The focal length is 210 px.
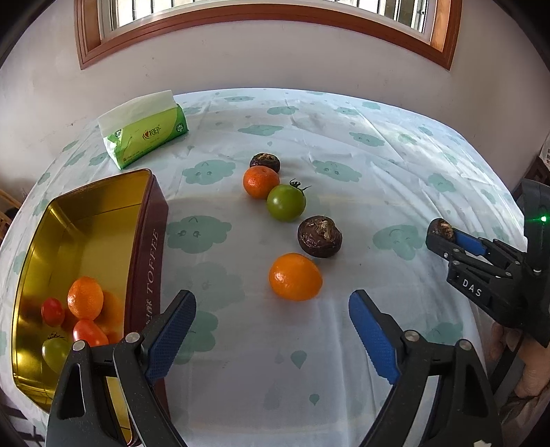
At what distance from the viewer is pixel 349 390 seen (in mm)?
114

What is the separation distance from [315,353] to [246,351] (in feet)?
0.166

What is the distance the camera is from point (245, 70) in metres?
0.608

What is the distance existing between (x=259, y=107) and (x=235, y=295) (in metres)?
0.376

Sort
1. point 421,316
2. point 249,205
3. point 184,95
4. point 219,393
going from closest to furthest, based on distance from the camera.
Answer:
point 219,393 → point 421,316 → point 249,205 → point 184,95

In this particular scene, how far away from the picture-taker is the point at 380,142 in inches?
13.20

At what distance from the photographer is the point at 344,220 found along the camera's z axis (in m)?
0.215

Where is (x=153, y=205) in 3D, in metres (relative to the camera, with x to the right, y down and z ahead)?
(-0.110, -0.017, 0.170)

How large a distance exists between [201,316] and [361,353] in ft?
0.421

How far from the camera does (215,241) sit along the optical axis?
0.631 feet

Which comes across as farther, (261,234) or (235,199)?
(235,199)

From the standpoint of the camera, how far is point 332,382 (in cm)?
11.9

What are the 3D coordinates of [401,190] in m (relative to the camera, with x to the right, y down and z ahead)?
(0.172, -0.047, 0.252)

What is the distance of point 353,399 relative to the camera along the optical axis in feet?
0.358

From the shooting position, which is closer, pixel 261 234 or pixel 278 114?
pixel 261 234

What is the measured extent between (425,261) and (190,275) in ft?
0.775

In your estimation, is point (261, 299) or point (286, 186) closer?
point (261, 299)

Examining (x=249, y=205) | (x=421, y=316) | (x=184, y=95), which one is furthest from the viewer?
(x=184, y=95)

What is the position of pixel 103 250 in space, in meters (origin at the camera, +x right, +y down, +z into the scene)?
(-0.187, 0.026, 0.177)

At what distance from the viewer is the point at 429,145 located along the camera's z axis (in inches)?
14.54

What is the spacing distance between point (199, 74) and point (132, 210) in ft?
2.159

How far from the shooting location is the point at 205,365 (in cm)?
12.4

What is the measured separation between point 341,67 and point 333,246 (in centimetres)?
74.9
